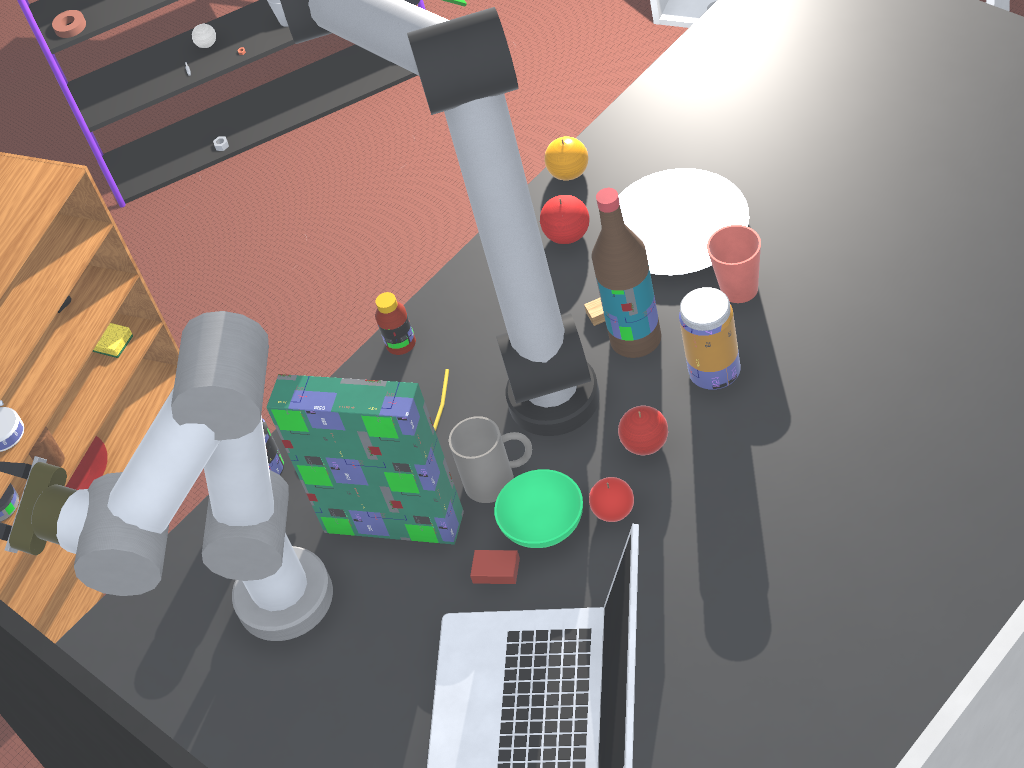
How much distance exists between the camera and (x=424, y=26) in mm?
2251

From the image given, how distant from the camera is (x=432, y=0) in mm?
4756

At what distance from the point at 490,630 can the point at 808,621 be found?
414 millimetres

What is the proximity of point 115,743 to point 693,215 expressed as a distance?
4.356 ft

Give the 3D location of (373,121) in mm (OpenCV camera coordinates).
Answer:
(-337, -638, 4512)

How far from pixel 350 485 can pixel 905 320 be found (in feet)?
2.716

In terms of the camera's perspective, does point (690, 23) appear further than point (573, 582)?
Yes

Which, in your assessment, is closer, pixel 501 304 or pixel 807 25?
pixel 501 304

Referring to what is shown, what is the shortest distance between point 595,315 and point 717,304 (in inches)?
9.96

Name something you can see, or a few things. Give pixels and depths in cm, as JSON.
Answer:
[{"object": "block", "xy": [495, 566], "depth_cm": 249.4}, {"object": "laptop", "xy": [539, 683], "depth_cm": 238.0}]

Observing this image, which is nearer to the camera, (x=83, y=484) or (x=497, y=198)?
(x=497, y=198)

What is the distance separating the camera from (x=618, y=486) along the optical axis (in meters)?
2.498

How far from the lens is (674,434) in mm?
2602

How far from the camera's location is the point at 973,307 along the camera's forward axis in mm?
2646

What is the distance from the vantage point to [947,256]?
2712 millimetres

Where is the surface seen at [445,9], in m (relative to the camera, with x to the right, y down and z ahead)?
(-0.169, -0.953, 4.724)

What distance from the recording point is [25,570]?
3652 millimetres

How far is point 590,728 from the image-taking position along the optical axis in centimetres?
232.9
